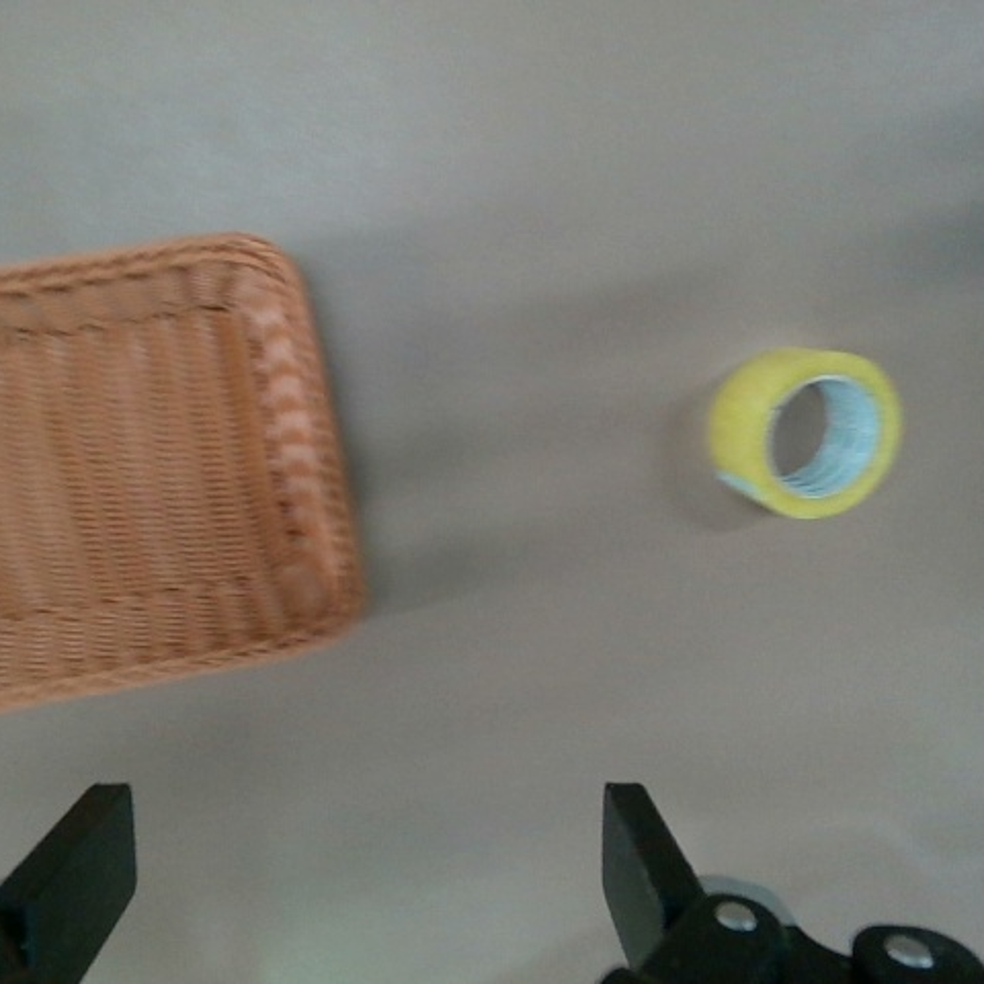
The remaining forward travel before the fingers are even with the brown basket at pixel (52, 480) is 0.335 meters.
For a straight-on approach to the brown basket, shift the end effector 0.220 meters to the left and 0.046 meters up.
